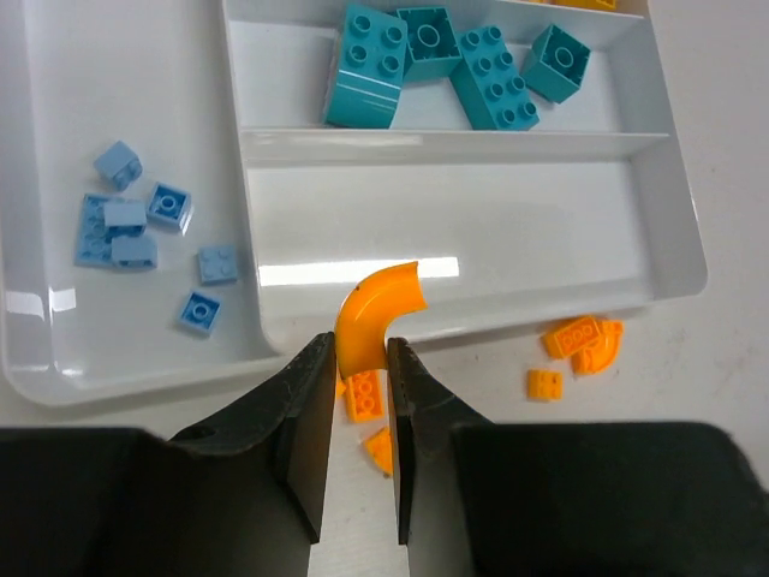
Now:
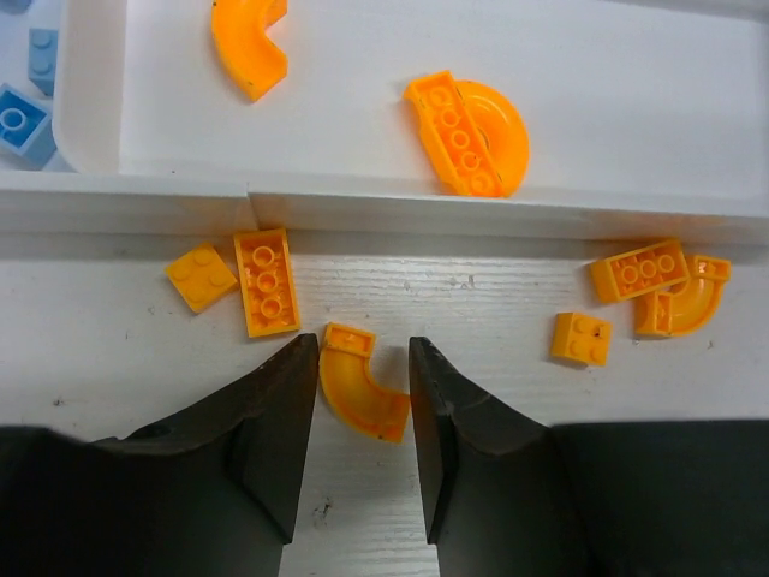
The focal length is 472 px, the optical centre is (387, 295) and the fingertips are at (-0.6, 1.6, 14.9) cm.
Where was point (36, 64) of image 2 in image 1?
[206, 271]
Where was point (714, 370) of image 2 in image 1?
[621, 387]
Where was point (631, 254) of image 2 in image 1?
[567, 328]
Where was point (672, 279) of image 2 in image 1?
[591, 339]
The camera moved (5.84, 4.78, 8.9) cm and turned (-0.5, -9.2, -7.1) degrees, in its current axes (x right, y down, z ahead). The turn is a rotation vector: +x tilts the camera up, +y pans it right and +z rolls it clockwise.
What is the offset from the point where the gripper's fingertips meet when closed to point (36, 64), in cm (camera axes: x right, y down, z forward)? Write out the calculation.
Match in image 1: (206, 271)
Lens distortion: small
Without the rotation = (206, 271) rotated by (0.5, 9.2, 7.1) degrees = (293, 251)
Disparity in x = 293 - 36 = 257 px
Pixels from centre = 293 - 387 = -94 px
Depth = (focal length × move right - pixels from centre × move ahead) / disparity = (472 × 5.84 - (-94) × 8.9) / 257 = (2756.48 - (-836.6)) / 257 = 3593.08 / 257 = 14.0 cm
Right of the camera = (x - centre x) × depth / focal length = (36 - 387) × 14.0 / 472 = -10.4 cm
Down from the camera = (y - centre y) × depth / focal length = (64 - 295) × 14.0 / 472 = -6.9 cm
From the fingertips = (right, down, depth) - fingertips = (-10.4, -6.9, 14.0) - (-0.6, 1.6, 14.9) = (-9.8, -8.5, -0.9) cm
If I closed now, would that point be between the fingertips? no
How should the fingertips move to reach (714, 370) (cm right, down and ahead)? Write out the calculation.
Match in image 1: (621, 387)
Lens distortion: small
Without the rotation = (621, 387) rotated by (0.5, 9.2, 7.1) degrees = (709, 428)
Disparity in y = 428 - 370 = 58 px
Pixels from centre = 428 - 295 = 133 px
Depth = (focal length × move down - pixels from centre × move ahead) / disparity = (472 × 4.78 - 133 × 8.9) / 58 = (2256.16 - 1183.7) / 58 = 1072.46 / 58 = 18.5 cm
Right of the camera ≈ 13.0 cm
Down from the camera ≈ 3.0 cm
From the fingertips = (right, down, depth) - fingertips = (13.0, 3.0, 18.5) - (-0.6, 1.6, 14.9) = (13.6, 1.4, 3.6) cm
If I closed now, would that point be between the fingertips? no
